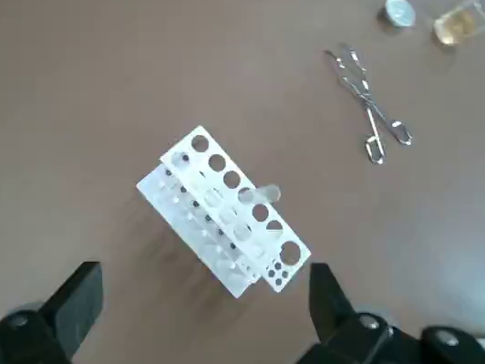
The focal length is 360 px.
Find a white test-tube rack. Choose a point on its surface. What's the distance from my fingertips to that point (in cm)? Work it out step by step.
Where the fingertips would meet: pixel (208, 268), depth ≈ 15.6 cm
White test-tube rack: pixel (201, 192), depth ≈ 42.9 cm
Forward = object depth - fingertip depth = 42.9 - 15.6 = 27.3 cm
Right of the fingertips ≈ -2.4 cm
Down from the fingertips ≈ -0.4 cm
Distance = √(forward² + right² + down²) = √(27.3² + (-2.4)² + (-0.4)²) = 27.4 cm
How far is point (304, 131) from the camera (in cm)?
61.1
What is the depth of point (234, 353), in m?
0.494
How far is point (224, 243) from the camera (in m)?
0.514
